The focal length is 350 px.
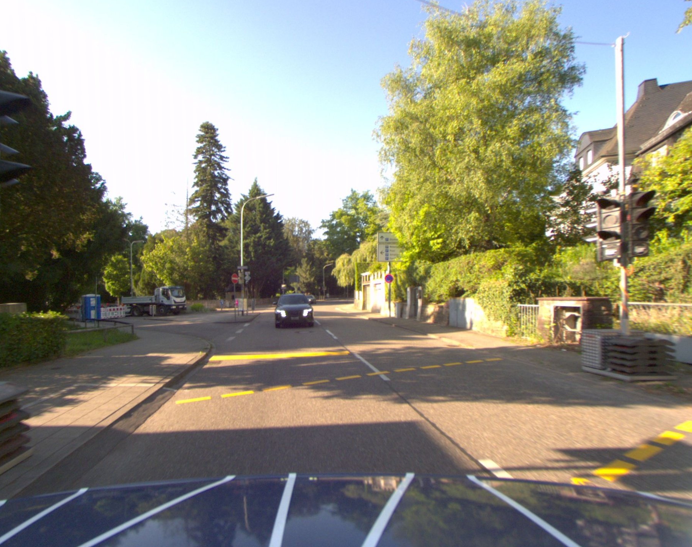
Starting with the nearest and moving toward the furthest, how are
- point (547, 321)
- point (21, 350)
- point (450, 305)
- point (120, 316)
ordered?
point (21, 350), point (547, 321), point (450, 305), point (120, 316)

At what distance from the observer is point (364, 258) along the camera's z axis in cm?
3592

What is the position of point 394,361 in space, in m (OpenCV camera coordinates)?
(1.11, 2.17, 8.65)

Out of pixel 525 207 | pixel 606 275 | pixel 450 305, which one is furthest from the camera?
pixel 450 305

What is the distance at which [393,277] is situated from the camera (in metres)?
23.2

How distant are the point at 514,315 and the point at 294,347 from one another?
286 inches

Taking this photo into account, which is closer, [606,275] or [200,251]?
[606,275]

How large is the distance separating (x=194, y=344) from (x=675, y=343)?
40.6 ft

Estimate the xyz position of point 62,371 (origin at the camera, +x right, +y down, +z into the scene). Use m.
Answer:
(-6.23, 2.13, 6.62)

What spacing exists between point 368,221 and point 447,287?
43.0m

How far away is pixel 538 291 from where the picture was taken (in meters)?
12.4

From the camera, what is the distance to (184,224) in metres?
48.6

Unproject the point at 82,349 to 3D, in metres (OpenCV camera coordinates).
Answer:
(-8.08, 2.29, 9.39)

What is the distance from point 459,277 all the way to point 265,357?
989cm

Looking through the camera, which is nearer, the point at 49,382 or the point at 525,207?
the point at 49,382

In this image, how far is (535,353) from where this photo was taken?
398 inches

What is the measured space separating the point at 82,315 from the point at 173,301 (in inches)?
295

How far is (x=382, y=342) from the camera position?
12.3 meters

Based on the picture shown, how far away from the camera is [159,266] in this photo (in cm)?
4262

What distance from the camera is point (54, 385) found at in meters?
5.46

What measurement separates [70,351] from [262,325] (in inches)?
409

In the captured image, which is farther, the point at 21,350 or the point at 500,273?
the point at 500,273

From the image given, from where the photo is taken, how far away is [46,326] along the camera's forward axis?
6.87 metres
